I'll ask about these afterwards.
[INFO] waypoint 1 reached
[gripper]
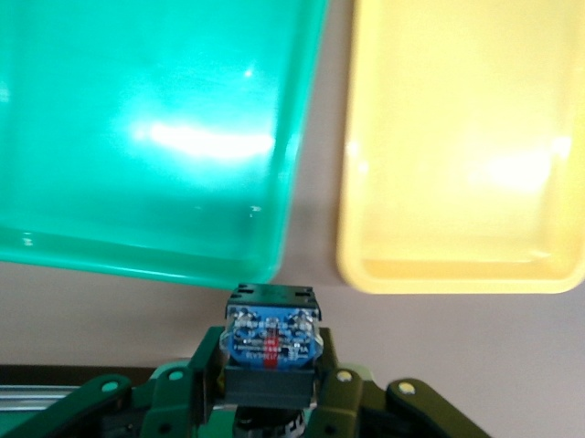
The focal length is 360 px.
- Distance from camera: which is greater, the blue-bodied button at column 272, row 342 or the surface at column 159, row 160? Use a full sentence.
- Between the surface at column 159, row 160 and the blue-bodied button at column 272, row 342, the one that lies farther from the camera is the surface at column 159, row 160.
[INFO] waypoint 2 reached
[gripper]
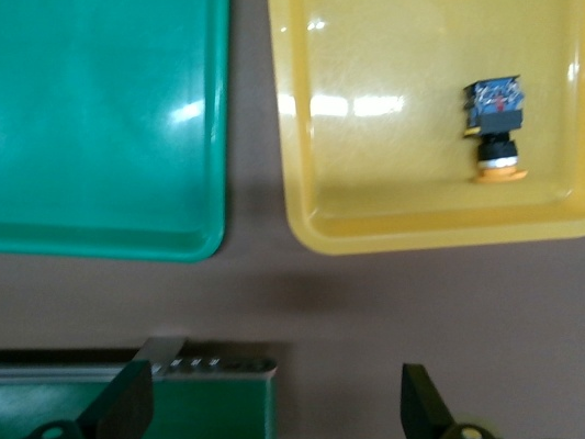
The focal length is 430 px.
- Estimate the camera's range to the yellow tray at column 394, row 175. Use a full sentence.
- In this image, the depth of the yellow tray at column 394, row 175 is roughly 35.2 cm.
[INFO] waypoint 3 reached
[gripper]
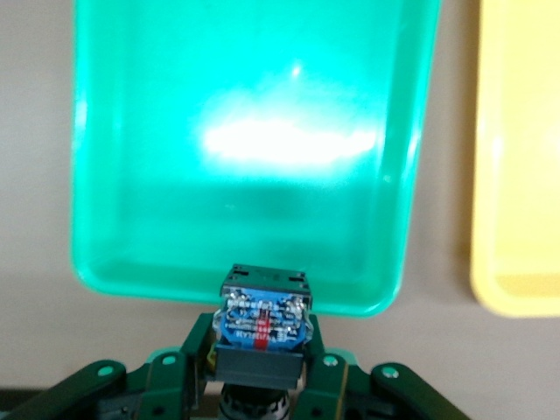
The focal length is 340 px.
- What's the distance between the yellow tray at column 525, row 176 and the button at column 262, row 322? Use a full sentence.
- The button at column 262, row 322 lies at a distance from the yellow tray at column 525, row 176 of about 25.9 cm.
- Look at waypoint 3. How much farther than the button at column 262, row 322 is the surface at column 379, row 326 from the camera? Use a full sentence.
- The surface at column 379, row 326 is farther from the camera than the button at column 262, row 322 by 16.2 cm.
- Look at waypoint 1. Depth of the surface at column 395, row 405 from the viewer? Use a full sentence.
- In camera coordinates, the surface at column 395, row 405 has a depth of 10.3 cm.
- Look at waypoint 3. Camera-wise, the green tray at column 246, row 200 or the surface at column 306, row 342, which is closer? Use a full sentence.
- When the green tray at column 246, row 200 and the surface at column 306, row 342 are compared by distance to the camera, the closer is the surface at column 306, row 342.
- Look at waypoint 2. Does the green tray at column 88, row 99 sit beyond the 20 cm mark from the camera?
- Yes
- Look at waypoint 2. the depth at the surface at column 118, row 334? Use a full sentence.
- The z-distance from the camera to the surface at column 118, row 334 is 38.4 cm.
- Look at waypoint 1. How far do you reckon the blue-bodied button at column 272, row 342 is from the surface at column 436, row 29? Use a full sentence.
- The 3D distance between the blue-bodied button at column 272, row 342 and the surface at column 436, row 29 comes to 32.4 cm.
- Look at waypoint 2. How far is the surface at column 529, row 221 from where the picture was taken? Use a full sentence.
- The surface at column 529, row 221 sits 33.7 cm from the camera.
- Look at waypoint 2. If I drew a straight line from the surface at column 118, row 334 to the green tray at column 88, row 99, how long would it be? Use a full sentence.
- A string stretched from the surface at column 118, row 334 to the green tray at column 88, row 99 would measure 20.4 cm.
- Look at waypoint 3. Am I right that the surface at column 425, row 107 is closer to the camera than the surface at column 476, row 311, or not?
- Yes
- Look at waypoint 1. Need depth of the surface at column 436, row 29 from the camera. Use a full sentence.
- The distance between the lens and the surface at column 436, row 29 is 32.0 cm.
